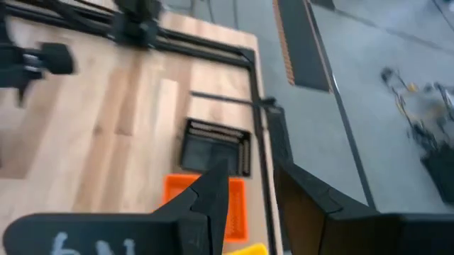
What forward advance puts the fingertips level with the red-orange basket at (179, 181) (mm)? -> 271 millimeters
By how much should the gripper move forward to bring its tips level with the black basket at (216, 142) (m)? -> 0.413 meters
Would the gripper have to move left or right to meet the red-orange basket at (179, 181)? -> left
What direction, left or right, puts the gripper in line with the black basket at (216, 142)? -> left
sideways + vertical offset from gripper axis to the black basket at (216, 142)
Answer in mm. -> left 45 millimeters, down 172 millimeters
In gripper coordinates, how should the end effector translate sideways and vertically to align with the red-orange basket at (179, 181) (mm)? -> left 108 millimeters, down 189 millimeters
